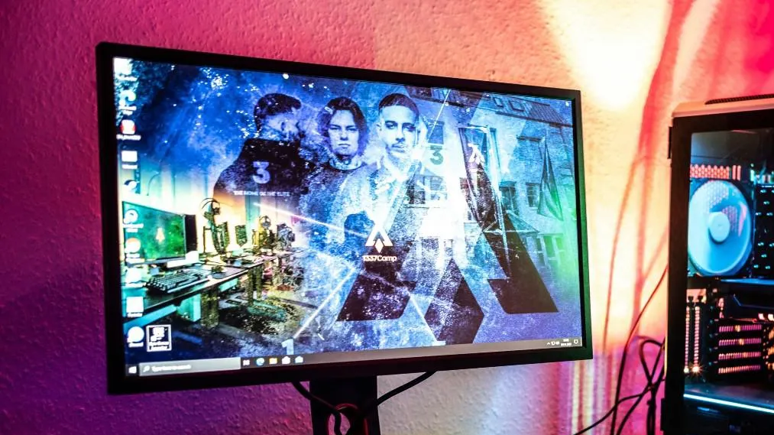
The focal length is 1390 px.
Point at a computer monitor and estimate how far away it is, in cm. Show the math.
Position in the image: (339, 237)
Edge pixels: (105, 197), (585, 277)
Span in the image = sqrt((585 - 105)**2 + (277 - 197)**2) = 487 px
Physical span ~ 52.9 cm
Depth = focal length * physical span / span in the image = 1390 * 52.9 / 487 = 151.0 cm
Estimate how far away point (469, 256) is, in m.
1.60
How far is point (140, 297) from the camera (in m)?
1.41
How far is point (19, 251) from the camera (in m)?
1.53
